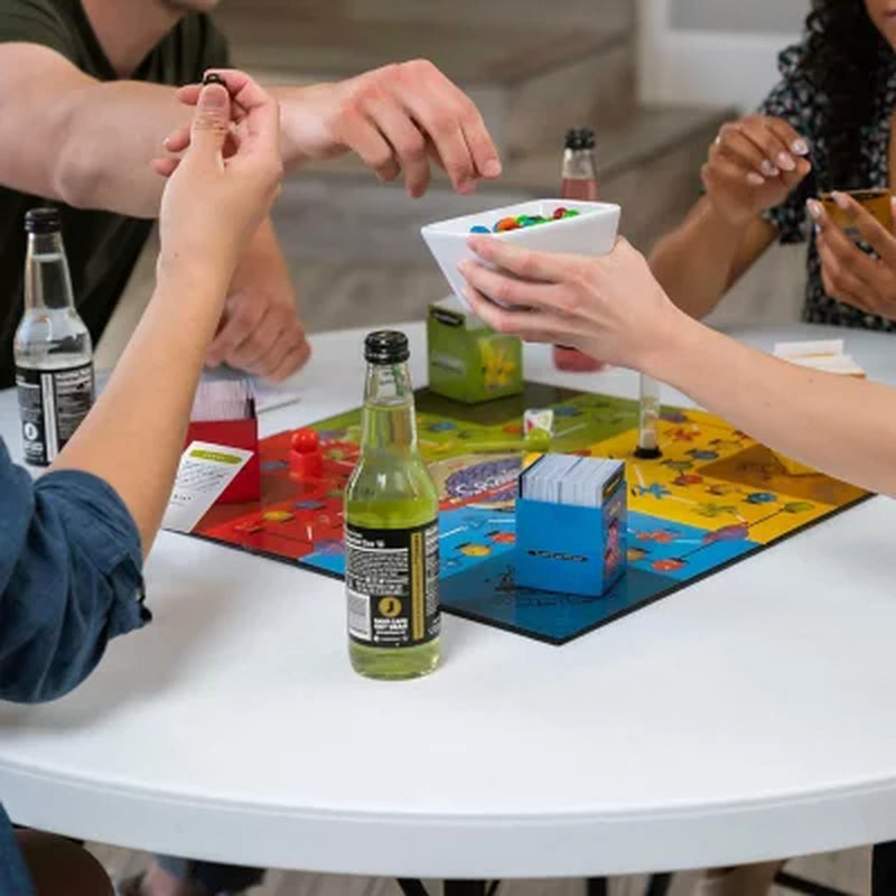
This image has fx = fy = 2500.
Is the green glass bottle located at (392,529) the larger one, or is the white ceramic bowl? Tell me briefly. Going with the green glass bottle.
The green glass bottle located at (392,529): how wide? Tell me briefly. It measures about 6 cm.
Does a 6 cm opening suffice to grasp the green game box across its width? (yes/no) no
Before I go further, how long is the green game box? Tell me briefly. 11 cm.
